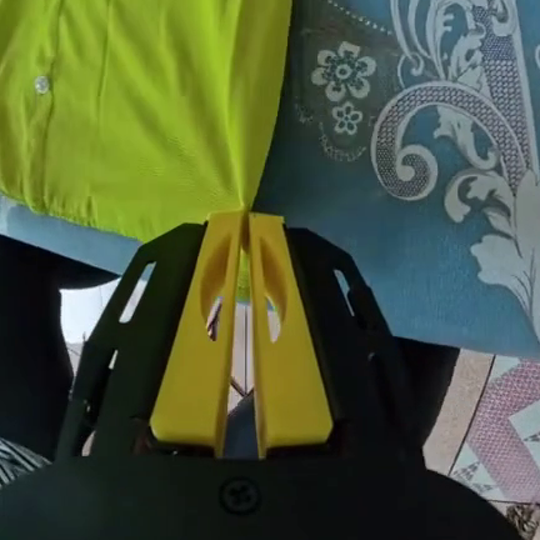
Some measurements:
Prompt: Is the surface at <39, 419> further back in the scene than the surface at <389, 156>?
Response: yes

Prompt: Is the surface at <200, 405> further back in the scene than the surface at <50, 403>?
Response: no

Prompt: Is the surface at <513, 105> further back in the scene than the surface at <384, 65>?
Response: no

Prompt: Taking 400 millimeters as the threshold, is the surface at <396, 85> beyond it from the camera?
Response: no

Prompt: What is the direct line distance between the surface at <389, 156> and the surface at <513, 105>? A rough figure will do.
Response: 80 millimeters

